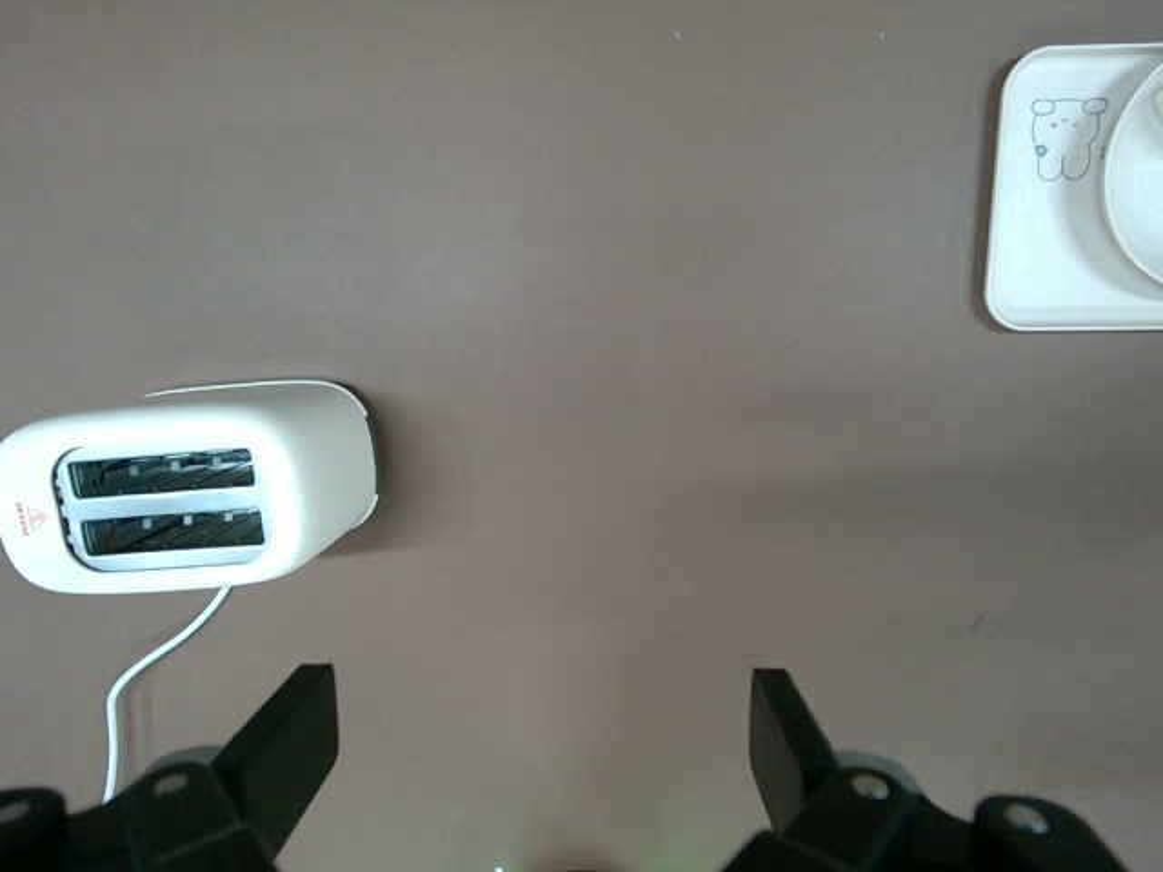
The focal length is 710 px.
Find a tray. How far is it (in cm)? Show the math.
Pixel: (1060, 273)
Edge pixels: (1073, 46), (1073, 329)
Apparent size = 329 - 46 = 283 px
True size ≈ 22.3 cm
Distance = focal length · true size / apparent size = 710 · 22.3 / 283 = 55.9 cm
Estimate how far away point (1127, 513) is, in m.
0.620
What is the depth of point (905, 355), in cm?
60.2
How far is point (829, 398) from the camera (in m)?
0.610
